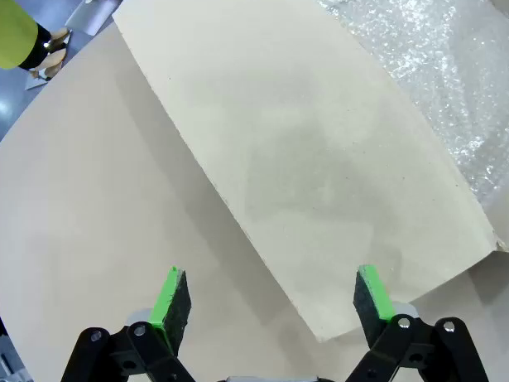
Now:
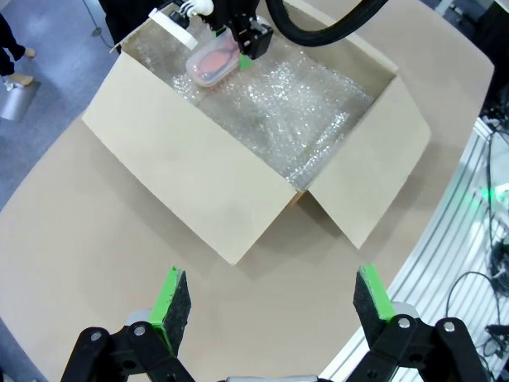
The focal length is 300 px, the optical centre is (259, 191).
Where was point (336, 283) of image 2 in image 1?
hidden
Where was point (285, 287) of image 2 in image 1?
hidden
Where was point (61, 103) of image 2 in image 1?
hidden
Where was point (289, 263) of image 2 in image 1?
hidden
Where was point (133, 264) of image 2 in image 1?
[151, 268]
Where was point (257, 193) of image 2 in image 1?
[422, 229]
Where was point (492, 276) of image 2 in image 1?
out of view
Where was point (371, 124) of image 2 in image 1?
out of view
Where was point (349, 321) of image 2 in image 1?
out of view
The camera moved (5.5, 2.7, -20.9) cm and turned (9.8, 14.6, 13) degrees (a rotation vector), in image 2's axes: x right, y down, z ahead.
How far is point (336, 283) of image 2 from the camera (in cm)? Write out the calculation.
Same point in image 1: hidden, so can't triangulate
Estimated depth ≈ 43.1 cm
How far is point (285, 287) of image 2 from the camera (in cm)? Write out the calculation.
Same point in image 1: hidden, so can't triangulate
Estimated depth ≈ 42.5 cm
